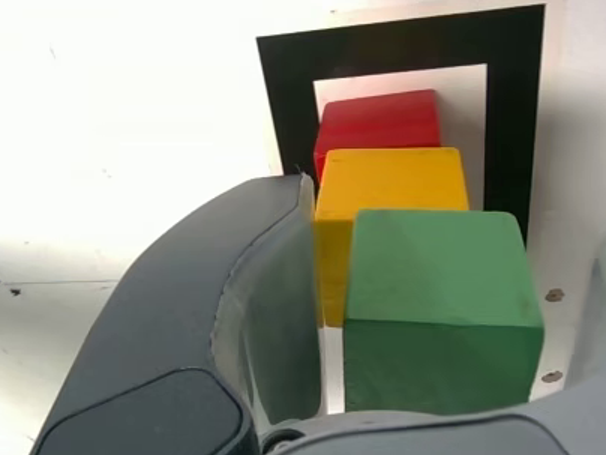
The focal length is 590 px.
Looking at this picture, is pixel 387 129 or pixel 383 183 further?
pixel 387 129

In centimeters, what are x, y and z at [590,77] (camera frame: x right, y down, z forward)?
(9.9, -5.2, 20.0)

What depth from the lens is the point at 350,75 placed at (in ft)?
0.694

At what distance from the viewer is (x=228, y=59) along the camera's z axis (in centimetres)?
21.4

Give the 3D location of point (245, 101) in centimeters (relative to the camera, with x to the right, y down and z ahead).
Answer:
(-2.2, -4.8, 22.3)

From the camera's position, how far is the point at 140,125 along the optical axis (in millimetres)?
235

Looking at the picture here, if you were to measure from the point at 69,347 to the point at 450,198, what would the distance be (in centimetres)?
25.2

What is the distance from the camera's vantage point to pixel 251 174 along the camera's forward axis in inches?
9.53

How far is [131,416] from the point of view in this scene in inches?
2.74

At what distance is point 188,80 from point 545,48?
127 millimetres

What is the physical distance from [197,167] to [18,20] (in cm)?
8.4

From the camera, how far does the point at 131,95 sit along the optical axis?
0.228 metres

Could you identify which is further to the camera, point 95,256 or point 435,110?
point 95,256

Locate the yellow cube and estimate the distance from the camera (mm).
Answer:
(389, 183), 163 mm

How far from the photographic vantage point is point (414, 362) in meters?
0.111

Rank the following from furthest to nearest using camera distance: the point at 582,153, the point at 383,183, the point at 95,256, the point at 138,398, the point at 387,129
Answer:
the point at 95,256, the point at 582,153, the point at 387,129, the point at 383,183, the point at 138,398

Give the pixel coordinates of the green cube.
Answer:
(443, 310)

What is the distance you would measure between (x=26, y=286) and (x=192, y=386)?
0.860 feet

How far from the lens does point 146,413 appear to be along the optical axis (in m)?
0.070
